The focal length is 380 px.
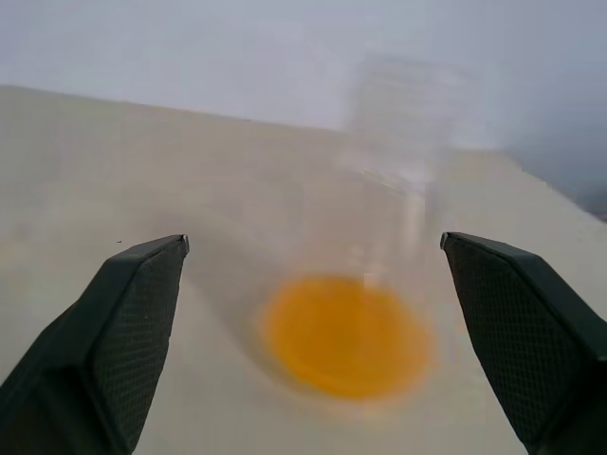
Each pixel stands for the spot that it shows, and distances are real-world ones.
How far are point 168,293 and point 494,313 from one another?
7.2cm

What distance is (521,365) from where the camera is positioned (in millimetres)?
68

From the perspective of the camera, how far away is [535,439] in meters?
0.065

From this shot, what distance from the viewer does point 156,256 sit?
0.261ft

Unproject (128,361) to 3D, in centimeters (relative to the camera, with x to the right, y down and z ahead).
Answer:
(-3.0, 2.4, 6.5)

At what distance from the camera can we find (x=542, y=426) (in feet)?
0.208

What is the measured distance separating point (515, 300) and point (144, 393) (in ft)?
0.240

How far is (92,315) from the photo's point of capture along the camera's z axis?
0.060 metres

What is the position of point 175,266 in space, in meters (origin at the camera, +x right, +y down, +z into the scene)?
(-0.031, 0.010, 0.094)

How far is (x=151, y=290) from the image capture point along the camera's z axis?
0.076 m

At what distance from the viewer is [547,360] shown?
62mm

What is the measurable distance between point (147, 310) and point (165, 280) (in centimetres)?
1.2

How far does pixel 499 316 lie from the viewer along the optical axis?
7.5cm
